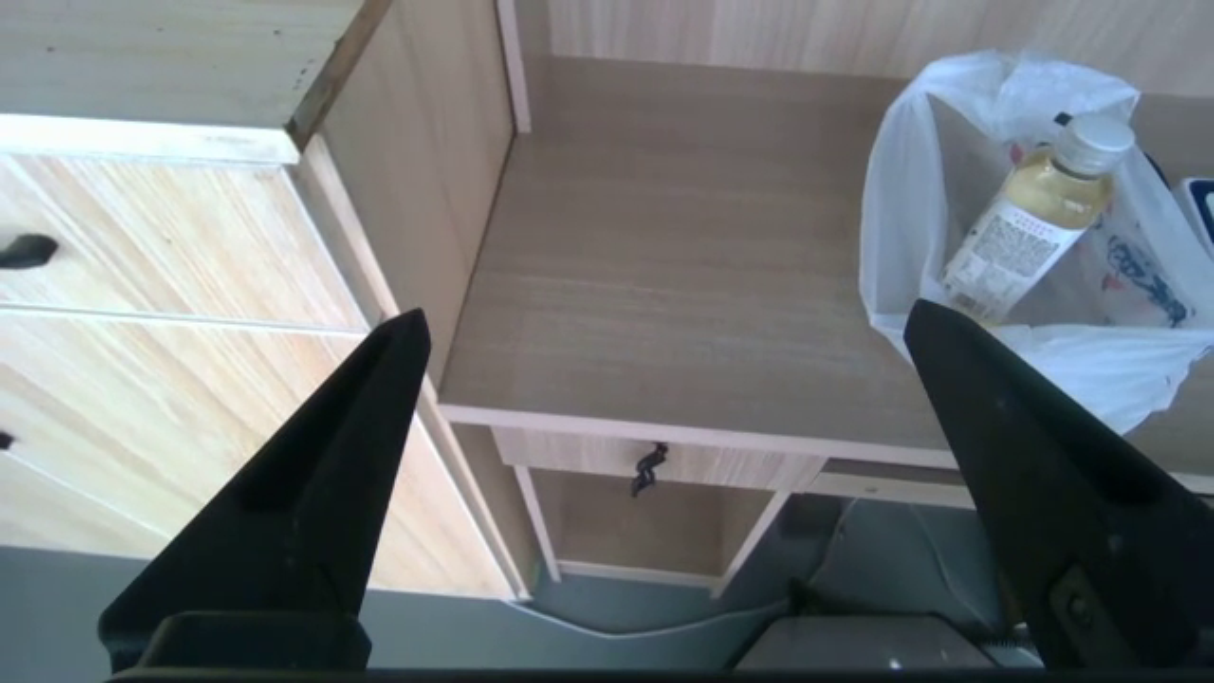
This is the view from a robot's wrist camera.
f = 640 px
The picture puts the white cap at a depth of three hundred seventy-eight millimetres.
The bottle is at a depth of four hundred six millimetres.
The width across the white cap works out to thirty-eight millimetres.
